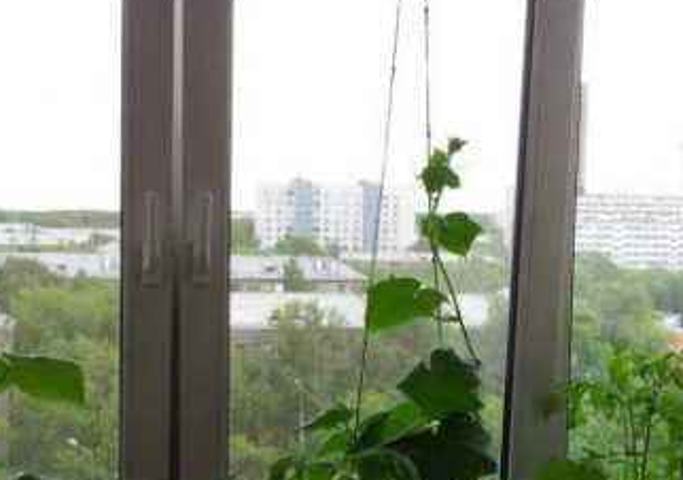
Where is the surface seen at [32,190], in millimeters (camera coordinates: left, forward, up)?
(488, 1800, 78)

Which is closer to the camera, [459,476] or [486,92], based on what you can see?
[459,476]

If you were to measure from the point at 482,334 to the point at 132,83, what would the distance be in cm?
73

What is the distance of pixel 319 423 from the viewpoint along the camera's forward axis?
5.59ft

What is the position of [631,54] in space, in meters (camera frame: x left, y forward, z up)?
(-0.51, 2.02, 0.33)

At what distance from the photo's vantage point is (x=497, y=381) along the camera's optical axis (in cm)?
199

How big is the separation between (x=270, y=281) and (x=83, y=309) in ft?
1.00

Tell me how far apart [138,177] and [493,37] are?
640 millimetres

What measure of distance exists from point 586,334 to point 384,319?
1.59 ft

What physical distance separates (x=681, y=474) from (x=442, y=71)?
30.4 inches

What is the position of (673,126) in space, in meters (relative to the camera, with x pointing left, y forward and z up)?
(-0.59, 2.05, 0.20)

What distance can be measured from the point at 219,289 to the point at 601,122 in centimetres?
73

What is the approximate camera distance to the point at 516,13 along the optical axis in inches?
76.9

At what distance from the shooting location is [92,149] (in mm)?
1816

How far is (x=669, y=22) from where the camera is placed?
203 cm

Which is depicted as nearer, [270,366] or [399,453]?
[399,453]

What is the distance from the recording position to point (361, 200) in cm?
191

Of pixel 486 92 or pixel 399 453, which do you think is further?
pixel 486 92

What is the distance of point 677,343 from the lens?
2064 mm

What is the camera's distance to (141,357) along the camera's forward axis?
183cm

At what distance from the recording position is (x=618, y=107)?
6.63ft
